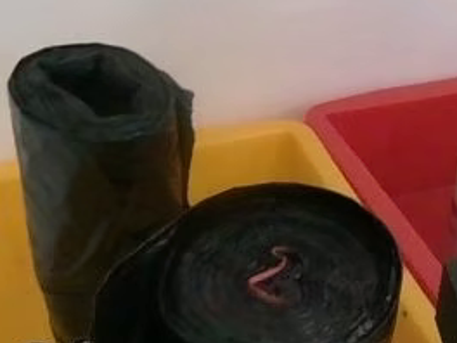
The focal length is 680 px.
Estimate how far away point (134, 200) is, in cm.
18.4
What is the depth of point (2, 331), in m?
0.311
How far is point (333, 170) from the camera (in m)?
0.322
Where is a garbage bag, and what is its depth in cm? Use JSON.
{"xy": [104, 134], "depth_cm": 17.1}
